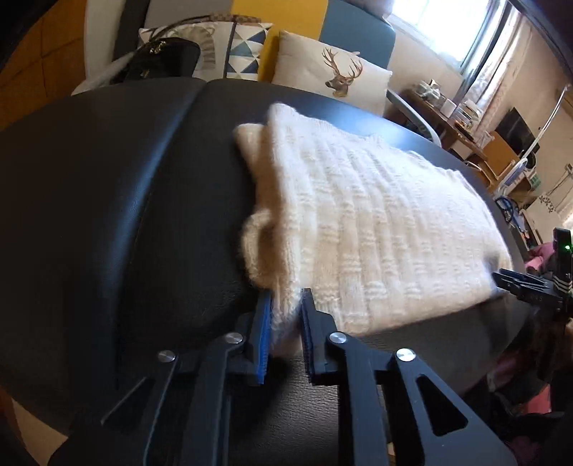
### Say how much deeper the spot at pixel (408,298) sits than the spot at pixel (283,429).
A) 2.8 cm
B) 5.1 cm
B)

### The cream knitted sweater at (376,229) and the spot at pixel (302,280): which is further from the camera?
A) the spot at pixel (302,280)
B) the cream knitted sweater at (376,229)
B)

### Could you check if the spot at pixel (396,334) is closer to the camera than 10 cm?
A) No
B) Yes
A)

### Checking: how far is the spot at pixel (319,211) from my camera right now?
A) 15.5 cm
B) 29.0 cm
A)

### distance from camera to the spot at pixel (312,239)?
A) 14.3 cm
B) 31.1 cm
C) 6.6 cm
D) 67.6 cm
A)

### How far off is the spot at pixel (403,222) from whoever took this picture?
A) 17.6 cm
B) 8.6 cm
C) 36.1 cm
A)

